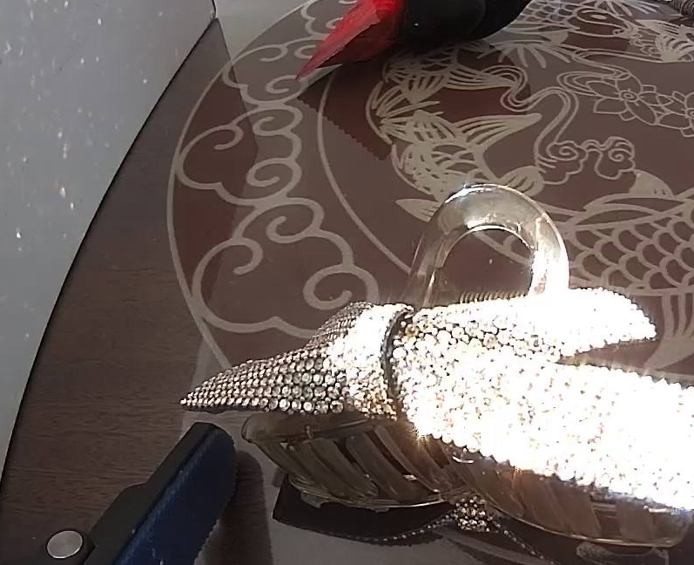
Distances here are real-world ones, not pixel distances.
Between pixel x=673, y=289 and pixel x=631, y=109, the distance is 81 millimeters.
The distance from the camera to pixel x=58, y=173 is 154 millimeters.
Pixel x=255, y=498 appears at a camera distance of 113 millimeters.
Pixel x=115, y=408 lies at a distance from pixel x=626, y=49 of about 232 millimeters.
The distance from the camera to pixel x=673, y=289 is 123 millimeters.
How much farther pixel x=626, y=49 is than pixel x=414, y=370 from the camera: 107 millimeters.
